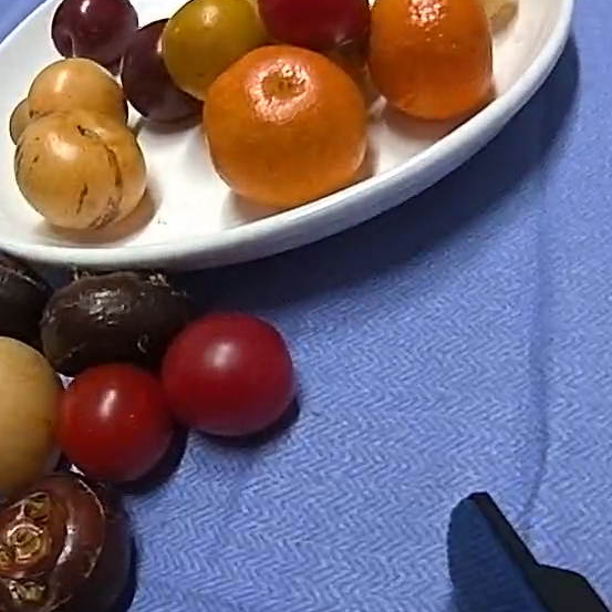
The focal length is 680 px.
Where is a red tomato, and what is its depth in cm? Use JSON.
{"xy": [224, 372], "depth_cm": 15.7}
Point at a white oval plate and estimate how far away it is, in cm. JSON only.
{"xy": [187, 203], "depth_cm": 22.6}
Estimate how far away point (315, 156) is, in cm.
17.9
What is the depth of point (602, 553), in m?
0.120
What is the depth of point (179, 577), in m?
0.156
